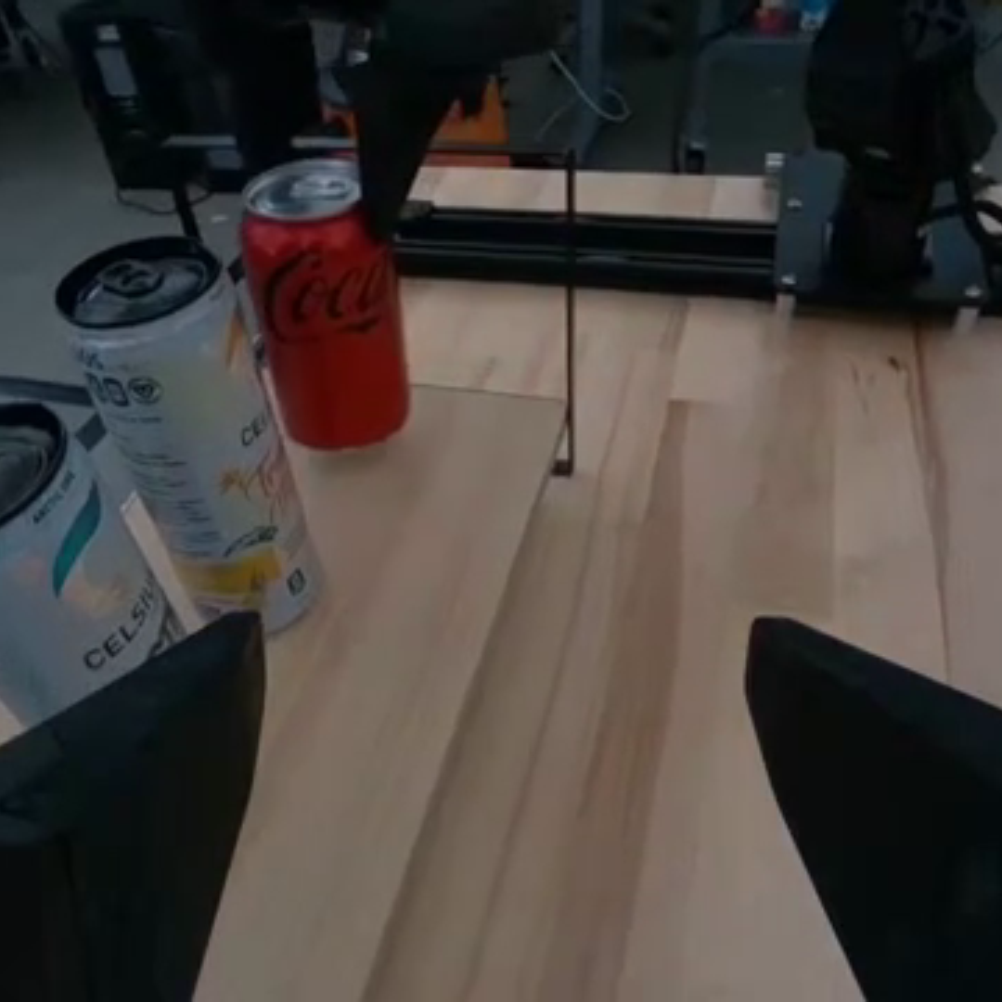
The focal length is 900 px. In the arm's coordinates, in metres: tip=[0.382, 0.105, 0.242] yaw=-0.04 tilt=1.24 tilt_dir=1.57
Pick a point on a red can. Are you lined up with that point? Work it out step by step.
Red can: pixel (324, 310)
Going straight down, the gripper lands: below the picture
Error right in the picture ≈ -0.071 m
Error up in the picture ≈ 0.265 m
Picture right, in the arm's axes = (cos(yaw), sin(yaw)) = (cos(-0.04), sin(-0.04)) = (0.999, -0.040)
Picture up, in the arm's axes = (-sin(yaw), cos(yaw)) = (0.040, 0.999)
Move = error right × picture right + error up × picture up = -0.071 × (0.999, -0.040) + 0.265 × (0.040, 0.999) = (-0.060, 0.268) m
Goal = tip + move = (0.382, 0.105) + (-0.060, 0.268) = (0.322, 0.373) m
Length of the move = √((-0.060)² + 0.268²) = 0.275 m
Lined up (within 0.02 m)? 0.275 ≥ 0.02, so no
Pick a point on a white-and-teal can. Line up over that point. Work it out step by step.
White-and-teal can: pixel (18, 552)
Going straight down, the gripper lands: below the picture
Error right in the picture ≈ -0.122 m
Error up in the picture ≈ 0.091 m
Picture right, in the arm's axes = (cos(yaw), sin(yaw)) = (cos(-0.04), sin(-0.04)) = (0.999, -0.040)
Picture up, in the arm's axes = (-sin(yaw), cos(yaw)) = (0.040, 0.999)
Move = error right × picture right + error up × picture up = -0.122 × (0.999, -0.040) + 0.091 × (0.040, 0.999) = (-0.118, 0.096) m
Goal = tip + move = (0.382, 0.105) + (-0.118, 0.096) = (0.264, 0.201) m
Length of the move = √((-0.118)² + 0.096²) = 0.152 m
Lined up to begin with (within 0.02 m)? 0.152 ≥ 0.02, so no
